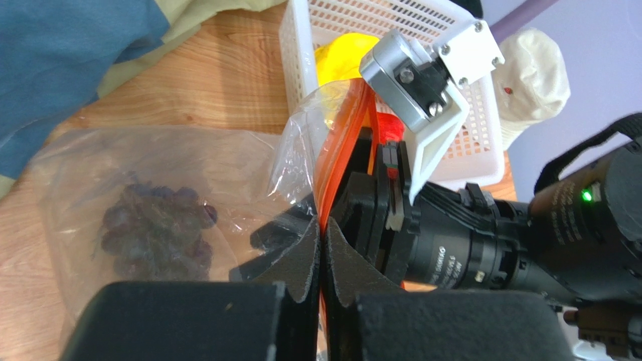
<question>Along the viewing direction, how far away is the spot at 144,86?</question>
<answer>0.303 meters</answer>
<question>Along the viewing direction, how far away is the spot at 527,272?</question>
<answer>0.162 meters</answer>
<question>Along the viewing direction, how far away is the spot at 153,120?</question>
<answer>0.304 meters</answer>
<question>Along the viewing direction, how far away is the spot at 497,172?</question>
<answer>0.476 meters</answer>
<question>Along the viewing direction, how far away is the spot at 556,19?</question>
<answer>0.671 meters</answer>
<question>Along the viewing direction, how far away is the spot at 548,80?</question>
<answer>0.565 meters</answer>
